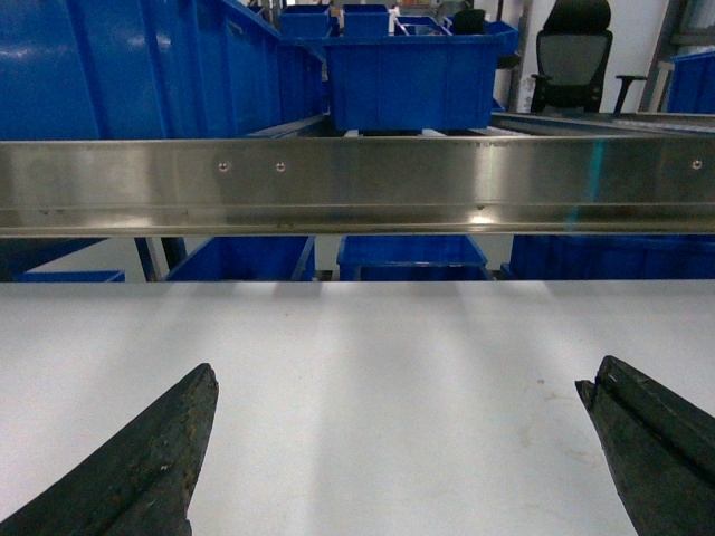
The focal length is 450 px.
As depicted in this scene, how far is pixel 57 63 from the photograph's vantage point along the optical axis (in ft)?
1.37

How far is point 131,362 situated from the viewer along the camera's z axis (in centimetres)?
42.6

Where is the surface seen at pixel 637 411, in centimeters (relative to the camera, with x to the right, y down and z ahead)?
(5.2, 2.6, 8.7)

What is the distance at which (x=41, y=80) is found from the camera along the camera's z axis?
42.3 cm

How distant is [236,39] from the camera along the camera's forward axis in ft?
1.85

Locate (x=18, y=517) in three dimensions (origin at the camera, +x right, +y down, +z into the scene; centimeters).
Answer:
(-4.7, 3.2, 6.0)

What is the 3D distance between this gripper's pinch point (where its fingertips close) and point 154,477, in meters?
0.05

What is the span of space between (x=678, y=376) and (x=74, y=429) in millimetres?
521

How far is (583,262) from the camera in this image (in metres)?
0.82

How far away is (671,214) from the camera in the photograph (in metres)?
0.47

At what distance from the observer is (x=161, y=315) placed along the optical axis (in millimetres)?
491

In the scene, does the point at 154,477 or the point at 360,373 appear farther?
the point at 360,373

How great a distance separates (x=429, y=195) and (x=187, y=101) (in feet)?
0.84

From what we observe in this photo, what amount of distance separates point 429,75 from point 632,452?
91.3 cm

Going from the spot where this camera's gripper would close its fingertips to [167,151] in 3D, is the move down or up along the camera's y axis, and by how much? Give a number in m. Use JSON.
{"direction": "up", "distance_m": 0.146}

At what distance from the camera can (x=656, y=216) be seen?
1.555 feet

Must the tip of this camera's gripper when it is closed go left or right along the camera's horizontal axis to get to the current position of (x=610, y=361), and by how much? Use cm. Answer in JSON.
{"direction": "right", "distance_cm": 4.3}

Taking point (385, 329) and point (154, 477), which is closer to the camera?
point (154, 477)

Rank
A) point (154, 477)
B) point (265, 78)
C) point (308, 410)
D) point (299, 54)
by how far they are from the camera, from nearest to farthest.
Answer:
point (154, 477)
point (308, 410)
point (265, 78)
point (299, 54)

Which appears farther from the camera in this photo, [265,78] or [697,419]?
[265,78]

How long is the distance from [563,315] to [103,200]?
0.50 metres

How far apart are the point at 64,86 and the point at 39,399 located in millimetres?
291

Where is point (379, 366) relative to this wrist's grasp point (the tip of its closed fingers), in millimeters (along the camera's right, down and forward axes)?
(0, 60, 321)

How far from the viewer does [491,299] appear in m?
0.52

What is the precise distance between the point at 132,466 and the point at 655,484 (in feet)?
0.30

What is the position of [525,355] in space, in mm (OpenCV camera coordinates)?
(150, 74, 435)

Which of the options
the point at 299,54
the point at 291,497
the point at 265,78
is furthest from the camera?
the point at 299,54
